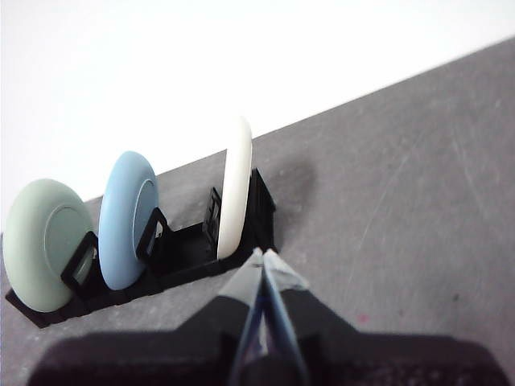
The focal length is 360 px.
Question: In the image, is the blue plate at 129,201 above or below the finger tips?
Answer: Above

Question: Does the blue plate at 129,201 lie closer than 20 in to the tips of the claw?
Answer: Yes

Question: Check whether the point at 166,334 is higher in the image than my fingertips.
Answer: No

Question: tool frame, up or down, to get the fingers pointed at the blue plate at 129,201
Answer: Down

